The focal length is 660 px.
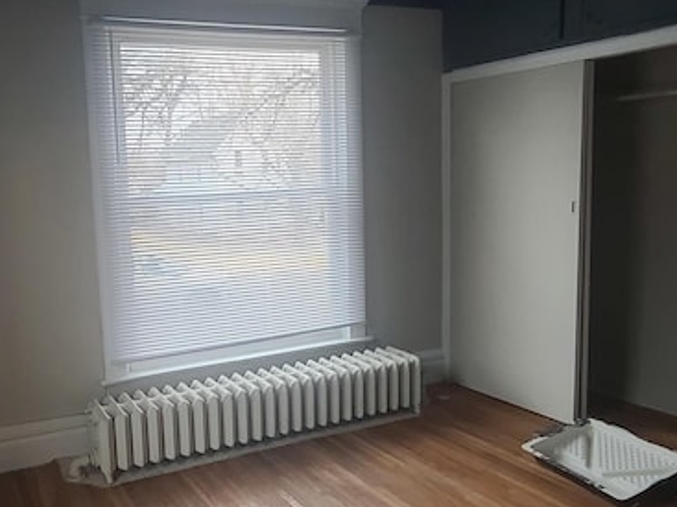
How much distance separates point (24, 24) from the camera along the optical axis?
9.03ft

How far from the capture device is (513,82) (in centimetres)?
364

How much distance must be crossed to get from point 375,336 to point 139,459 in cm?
161

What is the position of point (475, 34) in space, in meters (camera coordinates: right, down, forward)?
(0.74, -1.22, 3.83)

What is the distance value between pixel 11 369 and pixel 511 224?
2.66 m

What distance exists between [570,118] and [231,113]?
65.0 inches

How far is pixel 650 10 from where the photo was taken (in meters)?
3.02

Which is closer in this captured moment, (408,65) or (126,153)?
(126,153)

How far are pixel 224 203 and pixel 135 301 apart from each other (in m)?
0.65

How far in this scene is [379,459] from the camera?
3143 mm

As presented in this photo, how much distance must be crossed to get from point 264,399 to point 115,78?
168cm

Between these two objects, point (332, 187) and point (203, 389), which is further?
point (332, 187)

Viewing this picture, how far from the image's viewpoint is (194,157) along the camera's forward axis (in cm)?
316

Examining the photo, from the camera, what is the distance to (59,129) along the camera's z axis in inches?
112

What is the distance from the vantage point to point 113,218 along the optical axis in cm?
300

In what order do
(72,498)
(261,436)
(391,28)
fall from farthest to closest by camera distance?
(391,28), (261,436), (72,498)

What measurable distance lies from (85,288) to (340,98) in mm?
1681

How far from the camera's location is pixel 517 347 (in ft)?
12.5

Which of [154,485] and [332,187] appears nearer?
[154,485]

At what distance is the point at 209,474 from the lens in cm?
294

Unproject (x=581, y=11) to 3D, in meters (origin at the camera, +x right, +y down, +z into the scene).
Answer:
(1.12, -1.13, 3.29)

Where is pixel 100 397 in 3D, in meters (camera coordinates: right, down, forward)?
(-1.15, 0.70, 3.07)

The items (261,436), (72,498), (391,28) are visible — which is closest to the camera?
(72,498)
